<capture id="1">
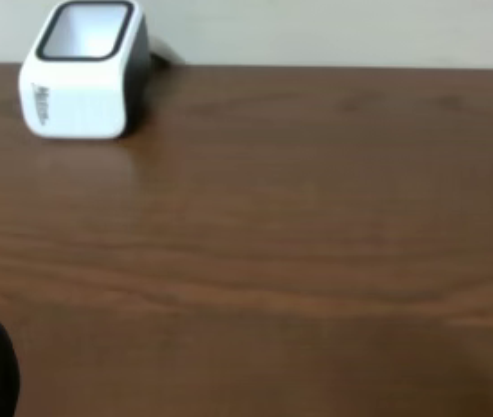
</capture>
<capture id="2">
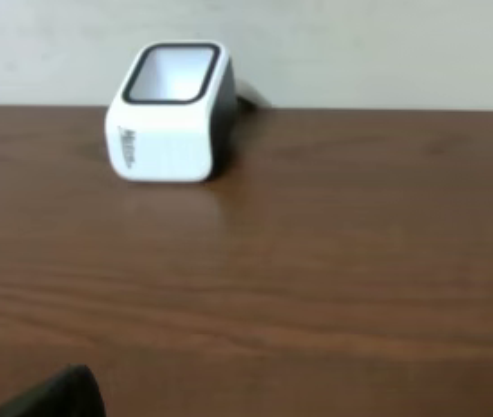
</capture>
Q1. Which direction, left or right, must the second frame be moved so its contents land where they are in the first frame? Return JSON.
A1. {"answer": "left"}

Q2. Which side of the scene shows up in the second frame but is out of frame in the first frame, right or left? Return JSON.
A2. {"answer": "left"}

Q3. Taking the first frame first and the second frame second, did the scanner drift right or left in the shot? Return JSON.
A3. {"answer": "right"}

